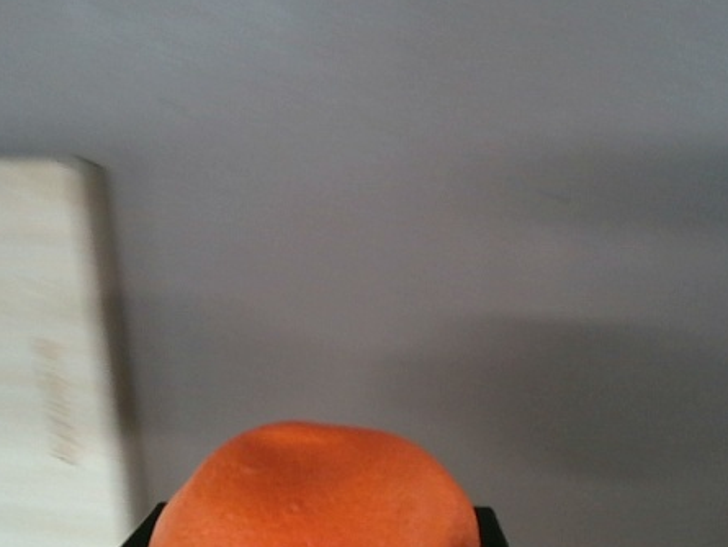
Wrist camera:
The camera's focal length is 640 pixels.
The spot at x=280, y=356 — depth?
30.2 centimetres.
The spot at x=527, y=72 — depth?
25.4 centimetres.
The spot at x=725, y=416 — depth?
27.9 centimetres.
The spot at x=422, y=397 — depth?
29.7 centimetres.
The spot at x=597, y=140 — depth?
25.7 centimetres.
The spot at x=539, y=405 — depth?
29.0 centimetres.
